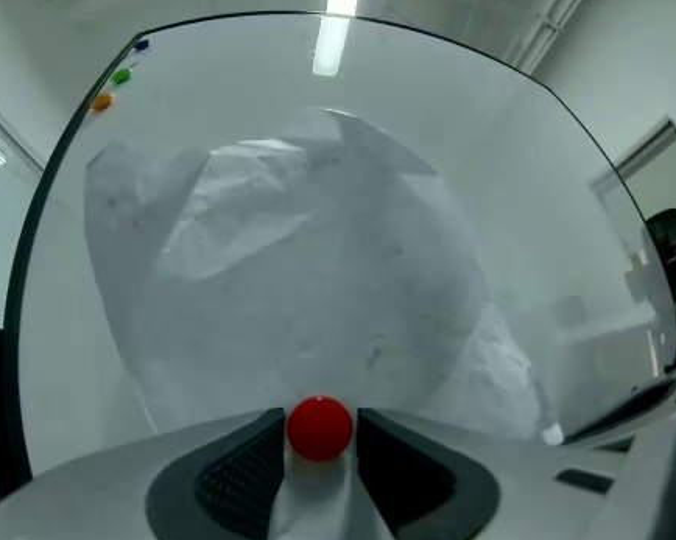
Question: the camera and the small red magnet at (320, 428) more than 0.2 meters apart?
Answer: no

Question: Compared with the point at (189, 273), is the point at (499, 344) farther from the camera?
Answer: yes

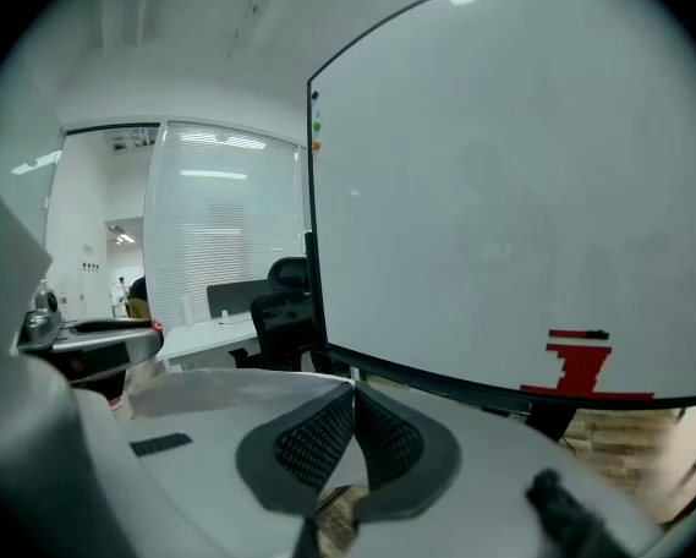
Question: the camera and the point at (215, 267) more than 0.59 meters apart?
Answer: yes

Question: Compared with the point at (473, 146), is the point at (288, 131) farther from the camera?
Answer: yes

